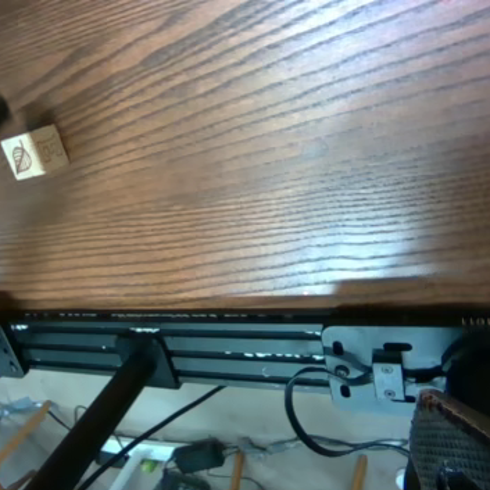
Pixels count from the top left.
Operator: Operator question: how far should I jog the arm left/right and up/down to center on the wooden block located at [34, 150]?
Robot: Roughly 0.113 metres to the left and 0.002 metres up.
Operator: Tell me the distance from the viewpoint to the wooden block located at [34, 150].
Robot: It's 0.319 metres away.
